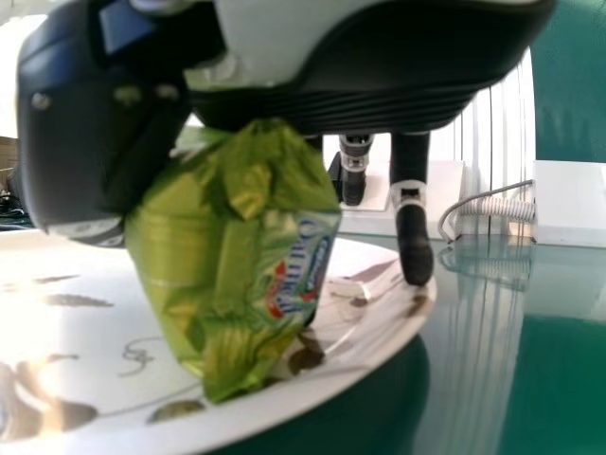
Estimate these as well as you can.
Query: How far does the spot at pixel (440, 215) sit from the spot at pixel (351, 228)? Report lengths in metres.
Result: 0.119 m.
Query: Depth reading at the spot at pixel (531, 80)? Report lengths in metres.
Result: 0.440 m.
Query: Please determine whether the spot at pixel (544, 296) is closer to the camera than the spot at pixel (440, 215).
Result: Yes.
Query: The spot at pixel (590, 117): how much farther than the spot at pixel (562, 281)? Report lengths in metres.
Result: 0.200 m.
